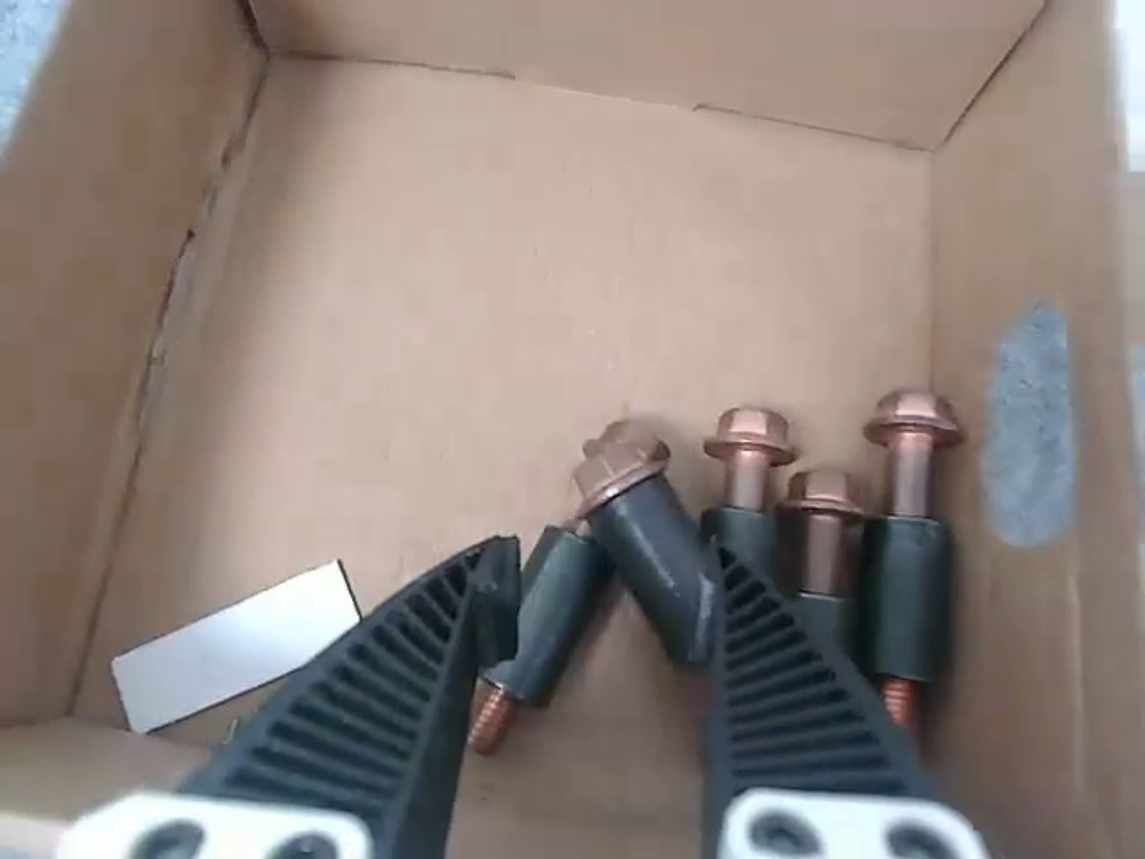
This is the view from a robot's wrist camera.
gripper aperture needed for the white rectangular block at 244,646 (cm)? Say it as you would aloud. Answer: two centimetres
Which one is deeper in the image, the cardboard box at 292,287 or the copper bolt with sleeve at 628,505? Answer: the cardboard box
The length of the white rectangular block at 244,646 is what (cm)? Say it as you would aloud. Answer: five centimetres
